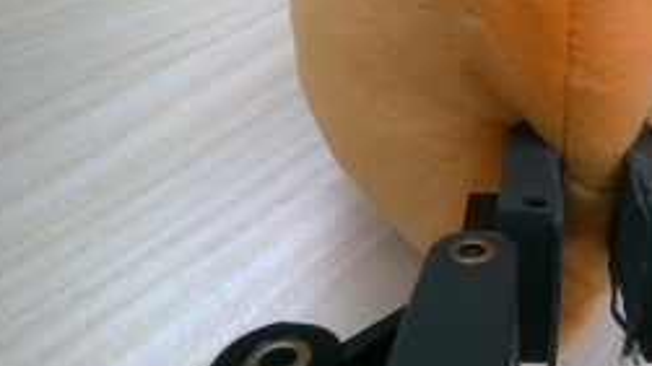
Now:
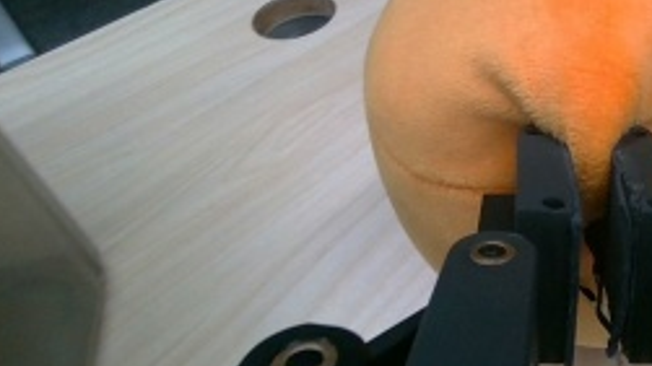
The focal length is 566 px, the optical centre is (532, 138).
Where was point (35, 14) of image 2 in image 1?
out of view
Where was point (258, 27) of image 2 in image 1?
out of view
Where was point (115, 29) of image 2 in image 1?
out of view
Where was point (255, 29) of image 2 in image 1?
out of view
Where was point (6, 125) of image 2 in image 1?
out of view
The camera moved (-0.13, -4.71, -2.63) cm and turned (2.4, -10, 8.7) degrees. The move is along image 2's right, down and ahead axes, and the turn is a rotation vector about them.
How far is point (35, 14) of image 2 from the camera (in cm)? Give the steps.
In image 1: out of view, so can't triangulate
Depth: about 147.3 cm
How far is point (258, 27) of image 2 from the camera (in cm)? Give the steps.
In image 1: out of view, so can't triangulate
Depth: about 34.0 cm
